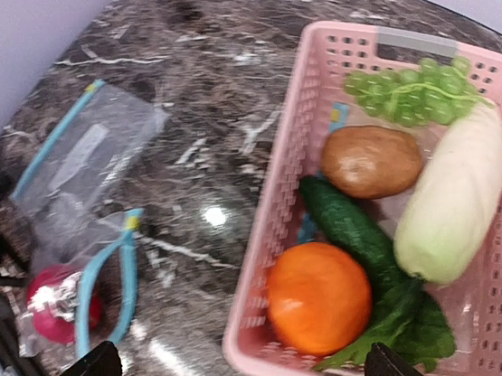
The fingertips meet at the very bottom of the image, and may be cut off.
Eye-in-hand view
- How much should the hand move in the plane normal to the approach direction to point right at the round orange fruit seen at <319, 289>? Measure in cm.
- right 4.9 centimetres and down 4.2 centimetres
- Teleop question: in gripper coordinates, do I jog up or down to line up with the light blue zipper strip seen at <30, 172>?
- down
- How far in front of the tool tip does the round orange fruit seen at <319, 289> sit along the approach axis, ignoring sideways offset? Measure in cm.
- 8.6 centimetres
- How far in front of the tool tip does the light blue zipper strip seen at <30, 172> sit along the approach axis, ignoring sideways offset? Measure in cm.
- 30.9 centimetres
